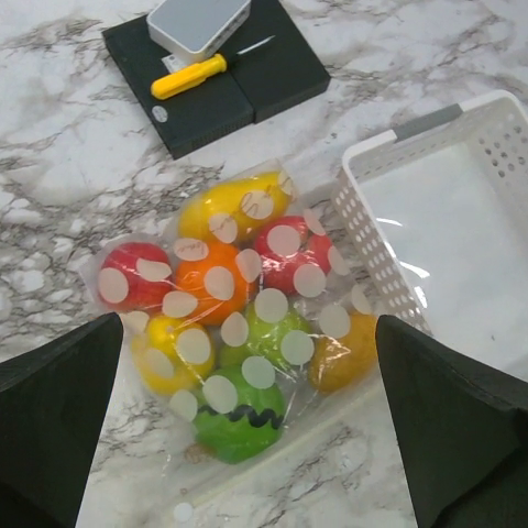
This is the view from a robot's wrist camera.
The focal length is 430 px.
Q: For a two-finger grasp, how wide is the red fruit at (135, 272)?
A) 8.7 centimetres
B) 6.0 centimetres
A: B
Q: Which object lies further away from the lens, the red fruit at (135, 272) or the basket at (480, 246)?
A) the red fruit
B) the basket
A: B
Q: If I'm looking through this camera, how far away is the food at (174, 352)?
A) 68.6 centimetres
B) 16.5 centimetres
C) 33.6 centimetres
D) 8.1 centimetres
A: C
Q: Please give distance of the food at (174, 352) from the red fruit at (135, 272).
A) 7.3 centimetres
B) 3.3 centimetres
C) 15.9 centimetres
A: A
